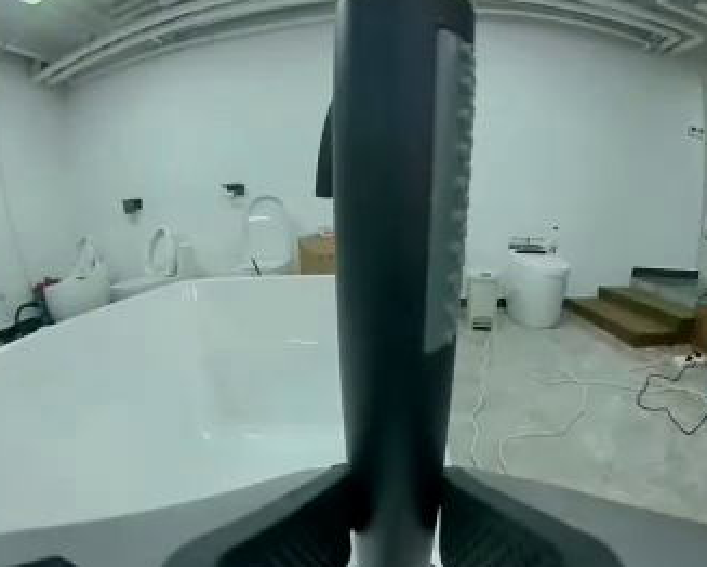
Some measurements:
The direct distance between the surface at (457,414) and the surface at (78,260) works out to 4.12 m.
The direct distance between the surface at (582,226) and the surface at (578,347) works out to 1.53 m.
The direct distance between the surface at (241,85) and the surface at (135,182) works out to 1.62 m.
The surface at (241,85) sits 3.02 m from the camera.
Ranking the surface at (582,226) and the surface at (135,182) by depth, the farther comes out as the surface at (135,182).
